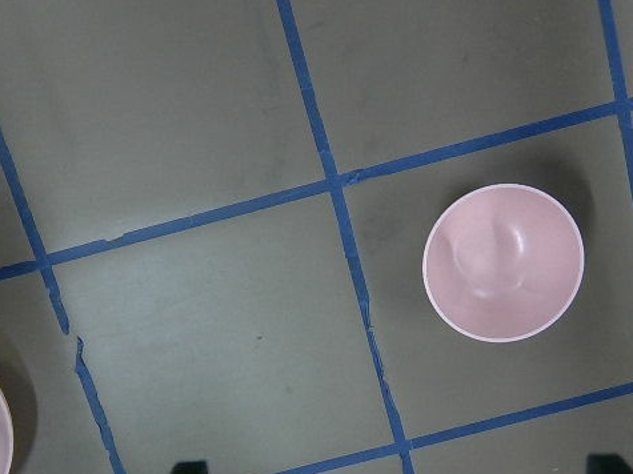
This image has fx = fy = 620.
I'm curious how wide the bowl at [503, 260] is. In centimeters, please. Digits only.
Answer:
11.8
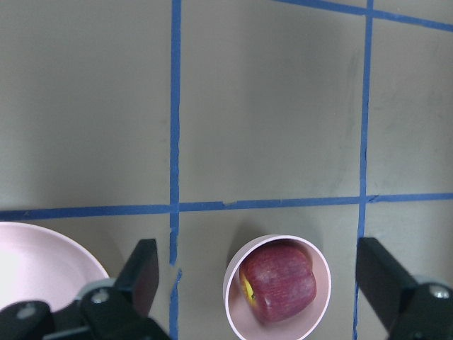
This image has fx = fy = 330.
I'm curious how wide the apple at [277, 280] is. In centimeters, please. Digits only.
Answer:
7.8
